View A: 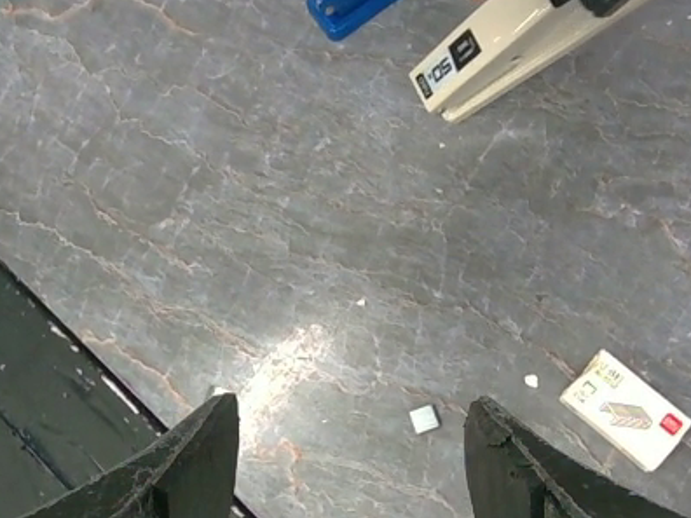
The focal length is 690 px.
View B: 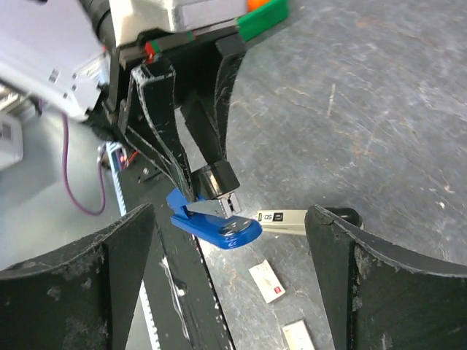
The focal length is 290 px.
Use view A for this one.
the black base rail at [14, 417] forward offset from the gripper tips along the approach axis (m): 0.136
